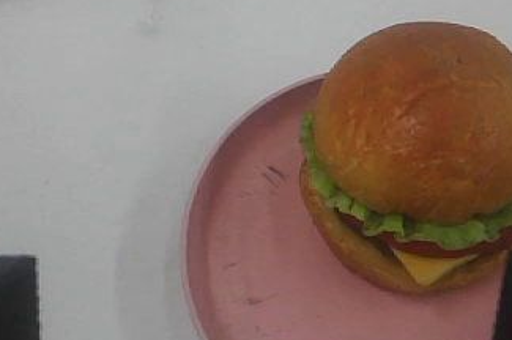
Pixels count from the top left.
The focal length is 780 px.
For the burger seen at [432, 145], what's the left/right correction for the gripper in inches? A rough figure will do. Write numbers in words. right: three inches
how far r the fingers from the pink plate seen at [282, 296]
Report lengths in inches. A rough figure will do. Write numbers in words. ten inches
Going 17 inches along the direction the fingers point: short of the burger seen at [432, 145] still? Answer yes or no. no
